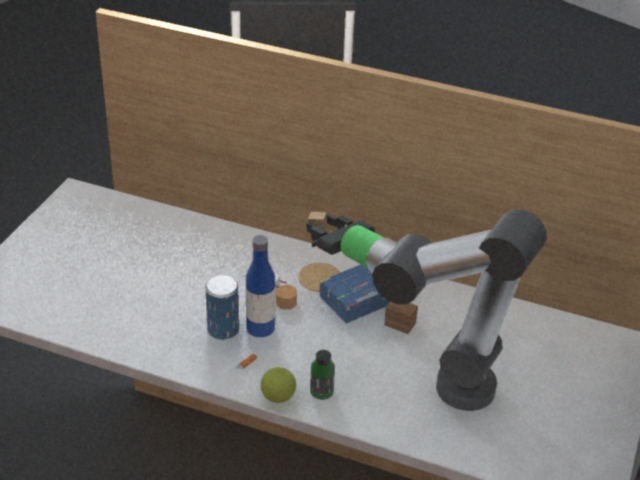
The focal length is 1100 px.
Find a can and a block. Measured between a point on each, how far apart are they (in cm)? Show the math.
Can: at (222, 307), depth ~ 218.6 cm
Block: at (401, 317), depth ~ 225.6 cm
Offset in the image plane ~ 36.0 cm
Depth offset = 225.6 - 218.6 = 7.0 cm
Distance = sqrt(offset in the image plane**2 + depth offset**2) = sqrt(36.0**2 + 7.0**2) = 36.7 cm
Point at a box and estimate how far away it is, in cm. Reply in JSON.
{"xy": [352, 293], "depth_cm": 230.2}
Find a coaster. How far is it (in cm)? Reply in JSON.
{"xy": [315, 275], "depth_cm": 240.8}
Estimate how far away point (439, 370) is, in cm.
214.9
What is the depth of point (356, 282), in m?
2.33
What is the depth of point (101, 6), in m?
5.43
